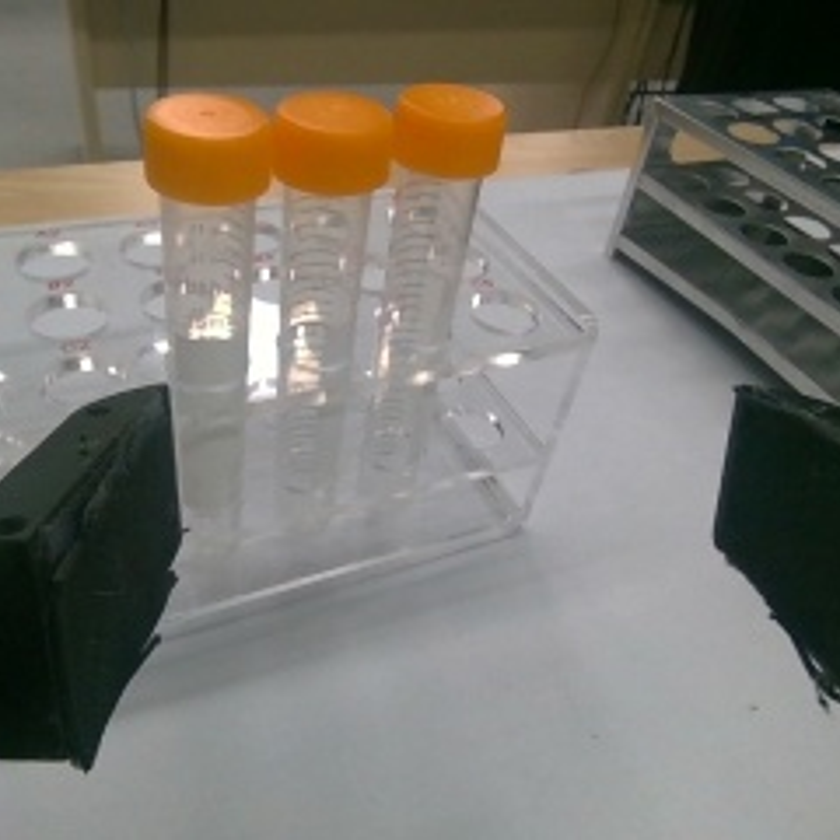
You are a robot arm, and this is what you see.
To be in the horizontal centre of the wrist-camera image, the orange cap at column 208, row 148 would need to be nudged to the right.
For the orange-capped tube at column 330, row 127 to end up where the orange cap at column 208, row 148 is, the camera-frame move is 19 mm to the left, 6 mm down and 8 mm back.
